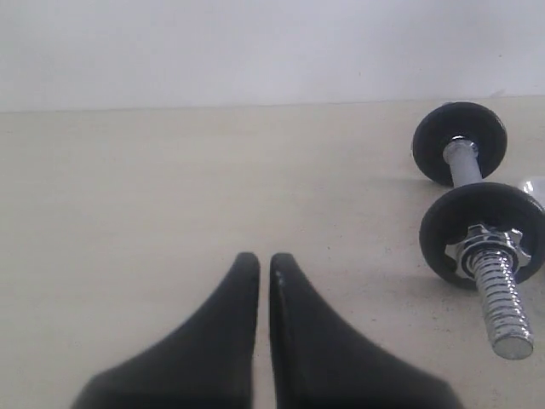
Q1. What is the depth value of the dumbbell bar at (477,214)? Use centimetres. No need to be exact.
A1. 32 cm

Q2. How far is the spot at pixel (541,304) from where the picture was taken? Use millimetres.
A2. 326 mm

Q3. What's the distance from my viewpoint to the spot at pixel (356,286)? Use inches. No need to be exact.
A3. 14 in

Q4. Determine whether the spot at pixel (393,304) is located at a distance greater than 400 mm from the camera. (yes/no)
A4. no

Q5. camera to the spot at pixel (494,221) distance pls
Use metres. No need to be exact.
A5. 0.32 m

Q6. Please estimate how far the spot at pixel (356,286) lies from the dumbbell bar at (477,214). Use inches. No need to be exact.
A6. 4 in

